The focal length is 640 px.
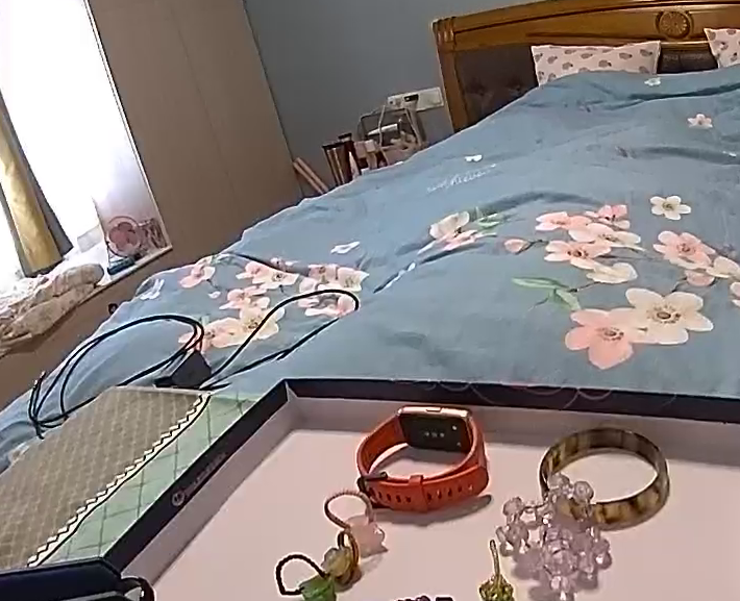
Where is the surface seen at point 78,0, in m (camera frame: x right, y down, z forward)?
(-1.164, -1.308, 2.243)

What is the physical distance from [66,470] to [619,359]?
0.46 meters

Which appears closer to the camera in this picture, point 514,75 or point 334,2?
point 514,75

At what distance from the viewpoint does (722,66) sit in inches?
67.19

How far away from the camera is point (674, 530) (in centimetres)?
24.1

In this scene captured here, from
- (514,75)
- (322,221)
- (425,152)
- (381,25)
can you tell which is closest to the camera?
(322,221)

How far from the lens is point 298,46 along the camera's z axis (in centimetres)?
285.0

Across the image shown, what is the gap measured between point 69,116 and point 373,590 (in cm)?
280.5

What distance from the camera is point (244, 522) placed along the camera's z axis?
32.9 cm

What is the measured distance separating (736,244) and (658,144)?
548 mm

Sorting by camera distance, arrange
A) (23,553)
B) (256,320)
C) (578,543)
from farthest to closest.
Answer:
(256,320), (23,553), (578,543)

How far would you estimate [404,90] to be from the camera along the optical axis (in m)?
2.66

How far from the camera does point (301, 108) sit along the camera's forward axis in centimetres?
300.2

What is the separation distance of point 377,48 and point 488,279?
88.74 inches

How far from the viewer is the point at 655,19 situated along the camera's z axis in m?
1.89

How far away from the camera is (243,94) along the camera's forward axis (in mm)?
2892

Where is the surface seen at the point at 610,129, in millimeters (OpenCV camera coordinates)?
(557, -436, 1432)

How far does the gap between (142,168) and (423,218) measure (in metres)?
1.77

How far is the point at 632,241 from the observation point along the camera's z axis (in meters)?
0.75

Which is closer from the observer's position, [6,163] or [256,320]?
[256,320]

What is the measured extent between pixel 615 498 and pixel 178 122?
8.760 feet

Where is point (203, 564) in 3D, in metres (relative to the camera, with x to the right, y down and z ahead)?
(-0.089, 0.133, 0.305)

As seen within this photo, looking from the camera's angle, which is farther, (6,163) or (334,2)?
(334,2)
